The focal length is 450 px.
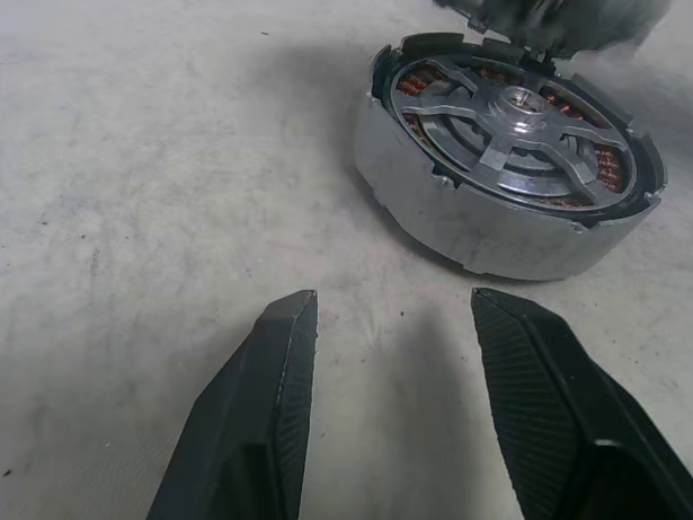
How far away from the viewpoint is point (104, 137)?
134 mm

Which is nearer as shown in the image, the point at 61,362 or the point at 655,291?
the point at 61,362

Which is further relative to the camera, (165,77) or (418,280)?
(165,77)

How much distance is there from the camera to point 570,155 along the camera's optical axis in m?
0.122

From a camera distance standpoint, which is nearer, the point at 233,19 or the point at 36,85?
the point at 36,85

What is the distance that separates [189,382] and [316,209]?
61 millimetres

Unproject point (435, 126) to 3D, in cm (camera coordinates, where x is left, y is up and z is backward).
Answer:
(-2.5, 3.7, -12.3)

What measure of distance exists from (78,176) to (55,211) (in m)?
0.014

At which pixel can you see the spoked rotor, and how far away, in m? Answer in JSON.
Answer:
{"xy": [515, 111], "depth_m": 0.125}

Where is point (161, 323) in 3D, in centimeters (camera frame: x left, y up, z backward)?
(4.2, -1.5, -10.2)

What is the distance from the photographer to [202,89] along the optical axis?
0.513 feet

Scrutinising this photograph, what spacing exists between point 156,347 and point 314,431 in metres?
0.040

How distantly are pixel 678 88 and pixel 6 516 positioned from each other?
1.024 ft

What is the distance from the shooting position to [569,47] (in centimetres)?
13.2

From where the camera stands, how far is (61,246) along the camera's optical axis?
10.9 cm

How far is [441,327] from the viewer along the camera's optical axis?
11.5 cm

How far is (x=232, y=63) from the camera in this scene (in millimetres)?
170

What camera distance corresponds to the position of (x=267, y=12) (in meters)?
0.199
